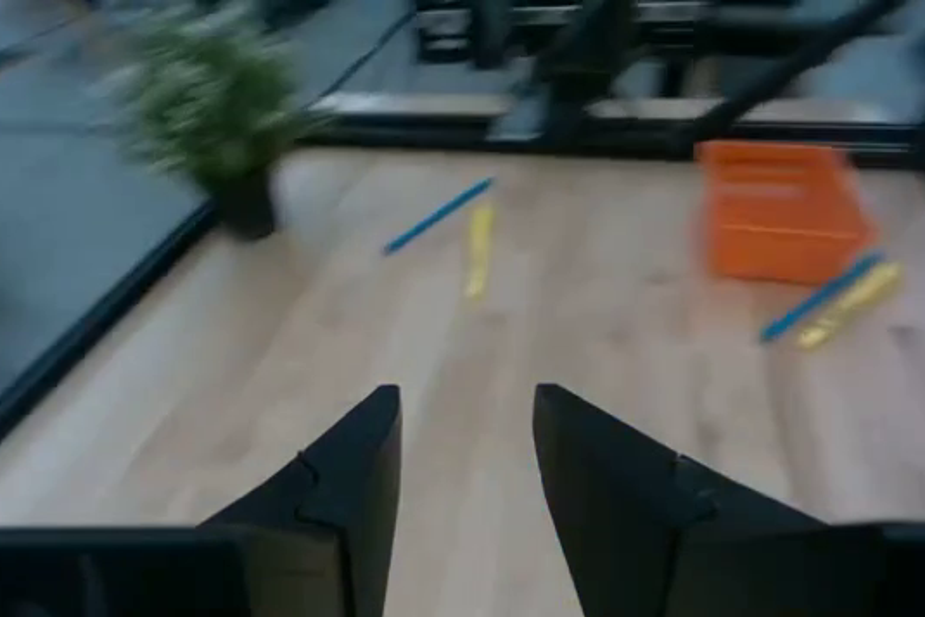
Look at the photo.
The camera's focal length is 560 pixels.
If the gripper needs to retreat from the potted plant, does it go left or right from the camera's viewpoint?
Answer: Right
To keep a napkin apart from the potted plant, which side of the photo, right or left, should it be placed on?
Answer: Right
